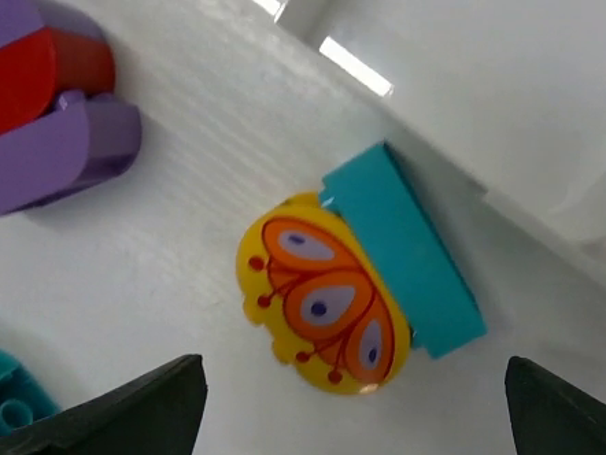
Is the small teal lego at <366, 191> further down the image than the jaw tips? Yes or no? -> No.
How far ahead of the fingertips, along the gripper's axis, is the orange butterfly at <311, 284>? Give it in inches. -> Still 0.9in.
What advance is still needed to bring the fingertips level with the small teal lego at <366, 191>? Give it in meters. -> 0.037m from the fingertips.
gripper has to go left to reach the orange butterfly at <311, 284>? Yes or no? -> Yes.
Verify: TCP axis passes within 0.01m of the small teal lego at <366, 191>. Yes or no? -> No.
